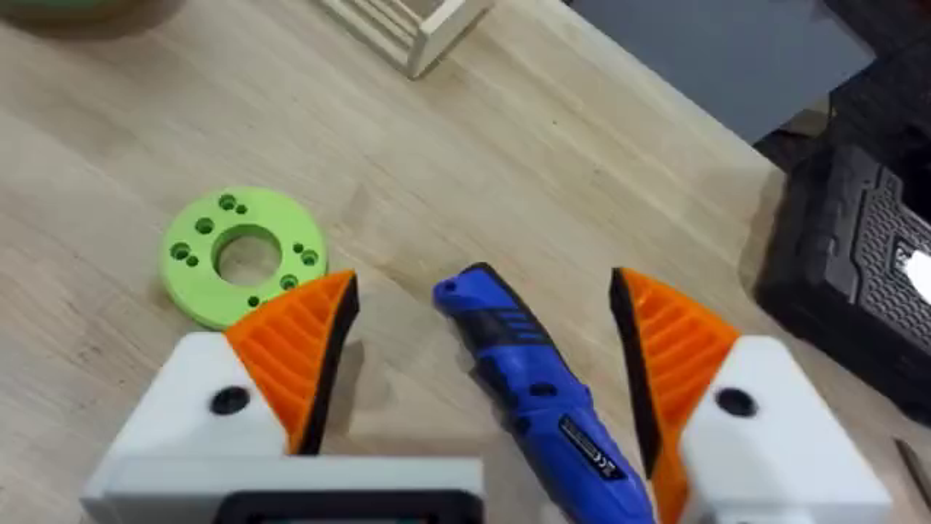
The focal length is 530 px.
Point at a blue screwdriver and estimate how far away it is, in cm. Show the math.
Location: (531, 380)
Edge pixels: (508, 427), (579, 382)
Apparent size = sqrt((579 - 508)^2 + (427 - 382)^2) = 84 px
True size ≈ 5.2 cm
Distance = focal length * true size / apparent size = 530 * 5.2 / 84 = 32.8 cm
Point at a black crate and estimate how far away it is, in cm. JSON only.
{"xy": [860, 249], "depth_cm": 41.6}
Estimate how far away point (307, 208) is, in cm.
34.9
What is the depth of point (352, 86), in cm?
38.9
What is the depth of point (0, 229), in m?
0.29
